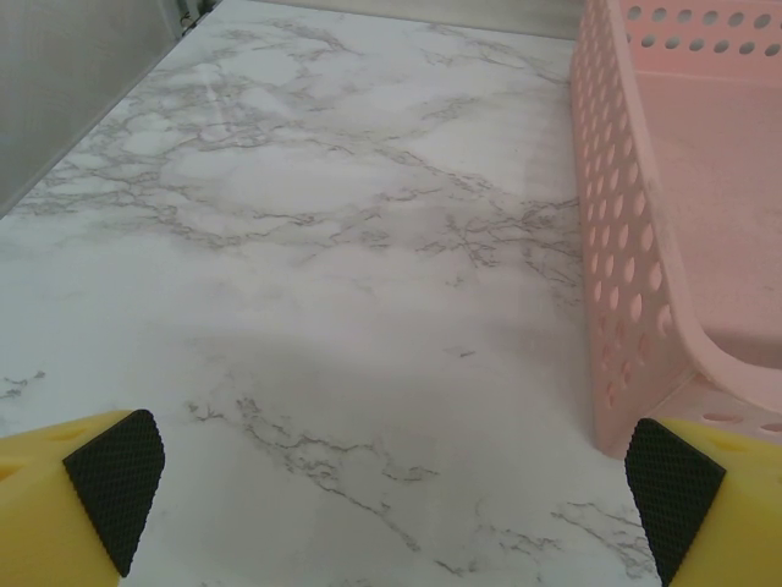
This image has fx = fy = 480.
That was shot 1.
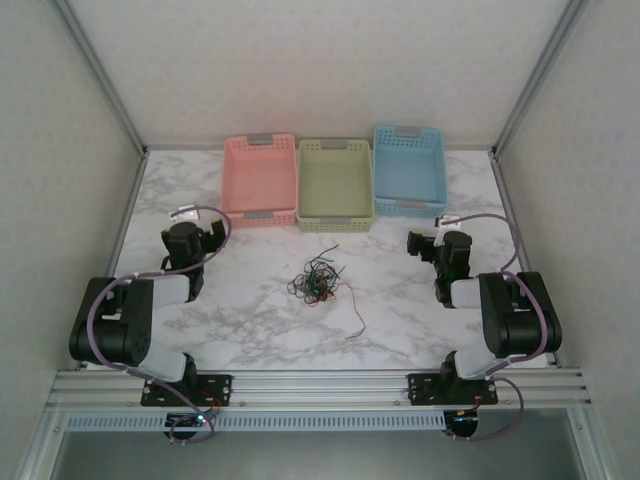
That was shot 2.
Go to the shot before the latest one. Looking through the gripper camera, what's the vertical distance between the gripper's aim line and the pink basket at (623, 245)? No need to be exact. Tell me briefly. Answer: Jog 1 cm up.
